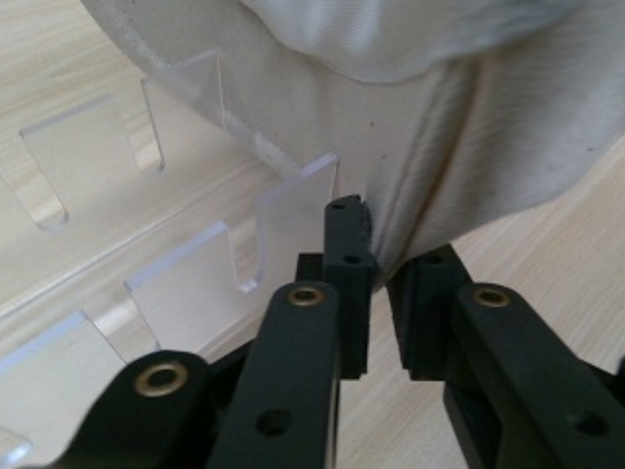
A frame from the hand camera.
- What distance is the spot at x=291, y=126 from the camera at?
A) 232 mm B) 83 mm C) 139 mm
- C) 139 mm
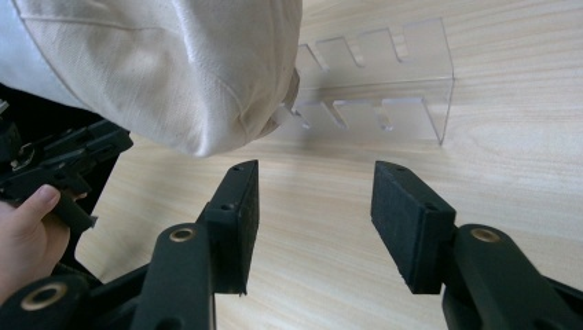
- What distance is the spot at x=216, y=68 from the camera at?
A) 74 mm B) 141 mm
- B) 141 mm
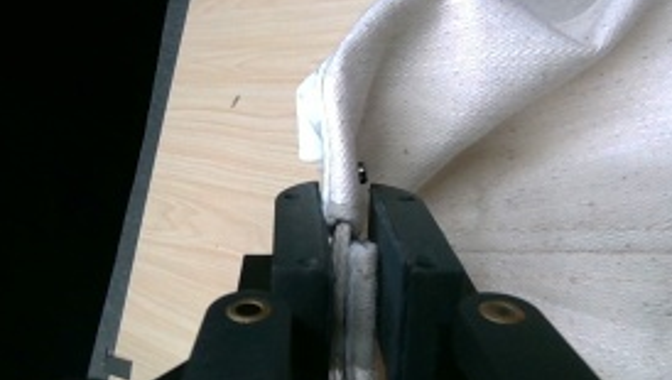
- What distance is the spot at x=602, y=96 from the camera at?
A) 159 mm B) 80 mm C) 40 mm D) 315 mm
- A) 159 mm
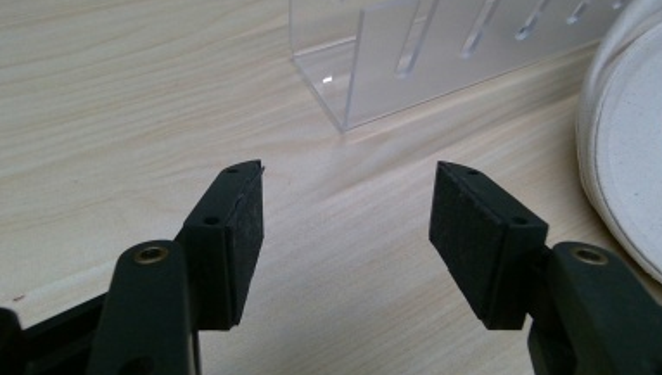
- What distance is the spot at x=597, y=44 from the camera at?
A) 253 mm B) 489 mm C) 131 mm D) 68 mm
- A) 253 mm
